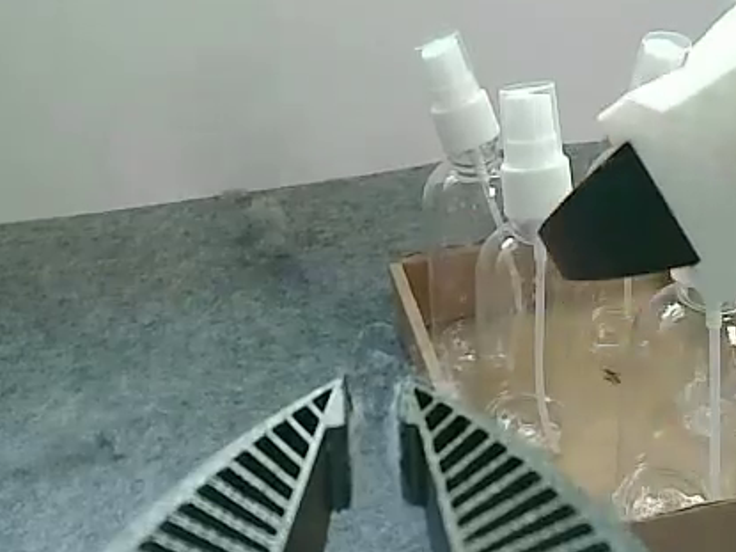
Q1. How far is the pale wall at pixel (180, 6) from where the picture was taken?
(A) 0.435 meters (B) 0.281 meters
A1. A

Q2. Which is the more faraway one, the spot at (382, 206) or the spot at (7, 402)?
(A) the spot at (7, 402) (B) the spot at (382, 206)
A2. B

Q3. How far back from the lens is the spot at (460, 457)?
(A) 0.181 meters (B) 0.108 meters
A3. B

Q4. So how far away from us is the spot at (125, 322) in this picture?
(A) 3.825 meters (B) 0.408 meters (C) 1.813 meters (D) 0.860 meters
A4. B

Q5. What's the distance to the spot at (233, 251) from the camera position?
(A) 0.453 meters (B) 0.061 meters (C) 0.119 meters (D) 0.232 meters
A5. A

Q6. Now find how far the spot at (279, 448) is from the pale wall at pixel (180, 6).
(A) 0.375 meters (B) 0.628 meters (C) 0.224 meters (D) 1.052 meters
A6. A

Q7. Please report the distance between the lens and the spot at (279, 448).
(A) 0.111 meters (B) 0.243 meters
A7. A

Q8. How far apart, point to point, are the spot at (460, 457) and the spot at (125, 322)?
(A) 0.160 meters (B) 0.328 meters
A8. B

